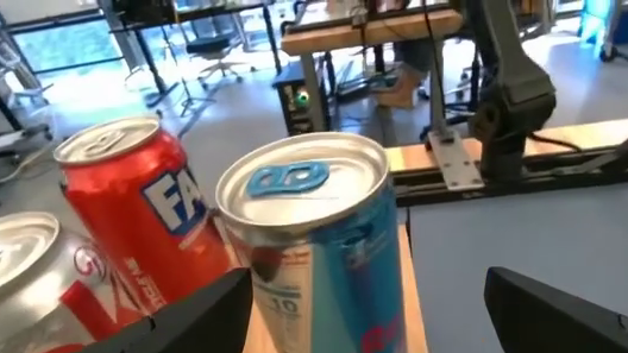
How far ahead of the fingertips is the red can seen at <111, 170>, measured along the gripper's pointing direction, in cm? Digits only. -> 8.9
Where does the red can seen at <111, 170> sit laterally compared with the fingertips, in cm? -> left by 12.0
